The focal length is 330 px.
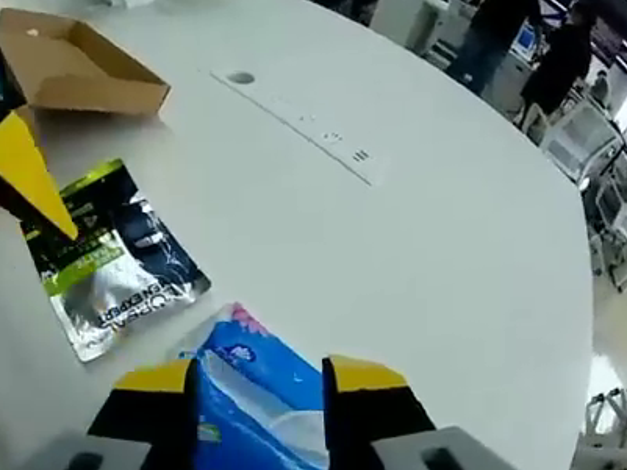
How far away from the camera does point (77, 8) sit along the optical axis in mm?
491

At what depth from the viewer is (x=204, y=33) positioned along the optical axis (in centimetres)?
51.3

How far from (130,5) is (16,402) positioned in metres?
0.793

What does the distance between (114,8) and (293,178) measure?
647mm

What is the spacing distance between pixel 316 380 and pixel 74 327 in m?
0.175

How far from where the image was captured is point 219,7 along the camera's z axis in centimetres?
63.0

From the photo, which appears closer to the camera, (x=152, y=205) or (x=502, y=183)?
(x=152, y=205)

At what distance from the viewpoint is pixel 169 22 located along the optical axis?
1.688ft

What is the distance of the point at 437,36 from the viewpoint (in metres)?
2.396

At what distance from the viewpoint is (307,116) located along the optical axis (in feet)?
1.399

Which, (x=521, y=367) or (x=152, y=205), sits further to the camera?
(x=521, y=367)

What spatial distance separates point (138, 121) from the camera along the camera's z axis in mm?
328

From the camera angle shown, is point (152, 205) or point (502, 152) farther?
point (502, 152)

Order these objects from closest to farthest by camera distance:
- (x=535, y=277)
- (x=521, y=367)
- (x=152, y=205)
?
1. (x=152, y=205)
2. (x=521, y=367)
3. (x=535, y=277)

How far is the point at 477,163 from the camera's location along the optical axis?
515mm

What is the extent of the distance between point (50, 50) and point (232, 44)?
0.317 m

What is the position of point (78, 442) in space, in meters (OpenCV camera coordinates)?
(-0.049, 0.049, 0.049)

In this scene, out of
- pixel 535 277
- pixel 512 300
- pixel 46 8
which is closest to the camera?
pixel 512 300

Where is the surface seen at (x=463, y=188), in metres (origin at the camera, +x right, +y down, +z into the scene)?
(0.224, -0.065, 0.449)

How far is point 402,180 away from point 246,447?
0.351 meters

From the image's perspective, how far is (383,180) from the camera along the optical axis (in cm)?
39.5

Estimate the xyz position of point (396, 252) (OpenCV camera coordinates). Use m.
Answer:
(0.085, 0.018, 0.332)

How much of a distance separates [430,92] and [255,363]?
66.4 centimetres
